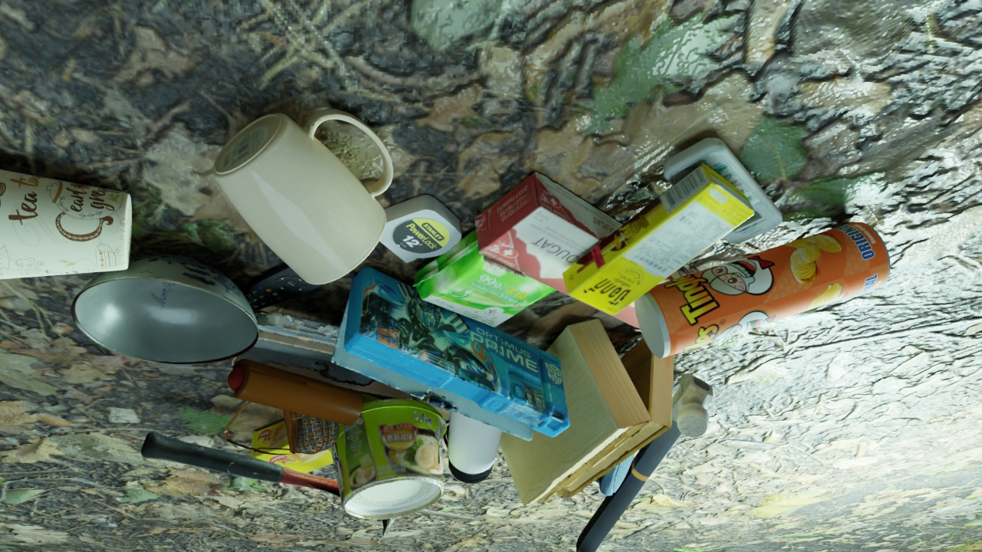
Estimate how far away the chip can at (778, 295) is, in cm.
62.3
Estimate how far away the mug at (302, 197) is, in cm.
49.9
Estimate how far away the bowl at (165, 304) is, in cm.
62.3
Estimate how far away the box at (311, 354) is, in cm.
73.2
